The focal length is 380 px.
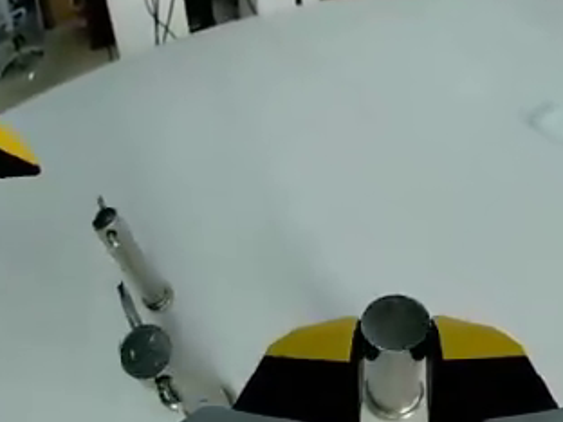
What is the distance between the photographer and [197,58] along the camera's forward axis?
1.445ft

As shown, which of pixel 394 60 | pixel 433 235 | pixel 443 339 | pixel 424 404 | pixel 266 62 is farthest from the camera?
pixel 266 62

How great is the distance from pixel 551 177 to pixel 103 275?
0.979 ft

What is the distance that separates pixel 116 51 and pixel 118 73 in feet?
9.438

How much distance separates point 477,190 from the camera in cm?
21.9

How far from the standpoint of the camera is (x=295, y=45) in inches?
16.98

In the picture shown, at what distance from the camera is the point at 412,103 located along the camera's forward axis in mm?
303

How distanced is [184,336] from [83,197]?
156mm

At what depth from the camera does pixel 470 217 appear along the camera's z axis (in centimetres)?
20.5

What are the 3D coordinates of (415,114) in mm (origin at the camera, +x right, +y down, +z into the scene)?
(108, -78, 290)

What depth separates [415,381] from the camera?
115mm

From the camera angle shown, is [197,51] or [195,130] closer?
[195,130]

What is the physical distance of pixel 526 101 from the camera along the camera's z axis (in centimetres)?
28.4

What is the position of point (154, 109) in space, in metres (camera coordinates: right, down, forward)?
(-0.131, -0.095, 0.359)

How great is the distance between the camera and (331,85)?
13.50 inches

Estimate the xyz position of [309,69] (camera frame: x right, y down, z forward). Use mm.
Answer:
(26, -145, 376)

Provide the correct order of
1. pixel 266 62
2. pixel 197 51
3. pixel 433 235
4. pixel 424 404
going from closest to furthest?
1. pixel 424 404
2. pixel 433 235
3. pixel 266 62
4. pixel 197 51

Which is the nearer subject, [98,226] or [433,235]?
[98,226]

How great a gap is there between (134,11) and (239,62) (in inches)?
64.28

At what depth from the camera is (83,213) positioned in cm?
26.0

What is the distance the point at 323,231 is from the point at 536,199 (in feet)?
0.448

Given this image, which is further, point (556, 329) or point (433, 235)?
point (433, 235)

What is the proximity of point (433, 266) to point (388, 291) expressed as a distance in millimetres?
29
